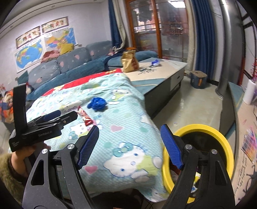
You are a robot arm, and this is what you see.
Range to the surface at column 106, row 153?
(a) 4 inches
(b) 16 inches
(c) 8 inches
c
For this image, is the surface at column 136, row 173 less than 4 inches away from the camera?
(a) No
(b) Yes
a
hey which is further back, the surface at column 122, row 62 or the surface at column 83, row 161
(a) the surface at column 83, row 161
(b) the surface at column 122, row 62
b
What's the straight distance from the surface at column 106, row 153 over to the surface at column 136, row 173? Roughly is fine.
3 inches
is the surface at column 125, row 112 closer than 19 inches to the camera
(a) No
(b) Yes
b
From where this photo was taken, how far away is the surface at column 58, row 60?
(a) 40 inches
(b) 77 inches
b
